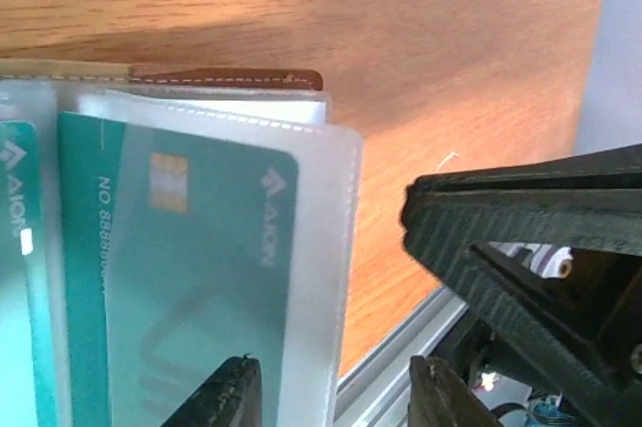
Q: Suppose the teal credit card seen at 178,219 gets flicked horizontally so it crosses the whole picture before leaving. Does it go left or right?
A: Right.
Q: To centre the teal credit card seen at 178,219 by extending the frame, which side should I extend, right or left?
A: Left.
